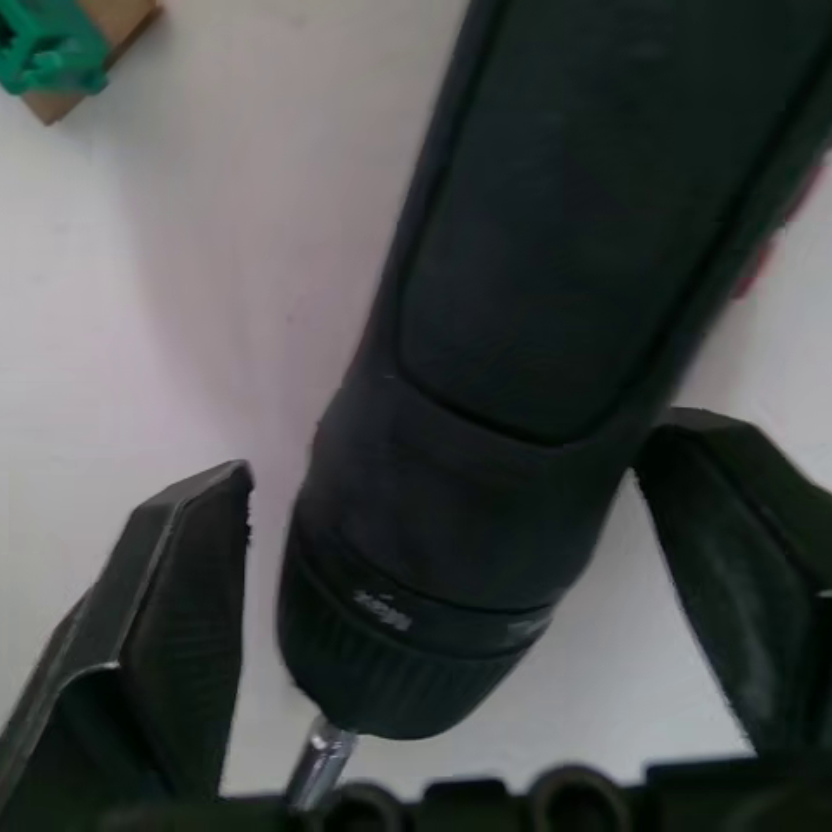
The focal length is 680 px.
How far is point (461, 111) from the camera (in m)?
0.066
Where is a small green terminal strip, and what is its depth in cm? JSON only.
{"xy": [39, 44], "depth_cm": 8.5}
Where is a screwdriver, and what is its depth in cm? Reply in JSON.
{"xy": [621, 148], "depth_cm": 6.2}
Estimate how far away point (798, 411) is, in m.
0.096
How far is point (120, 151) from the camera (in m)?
0.100
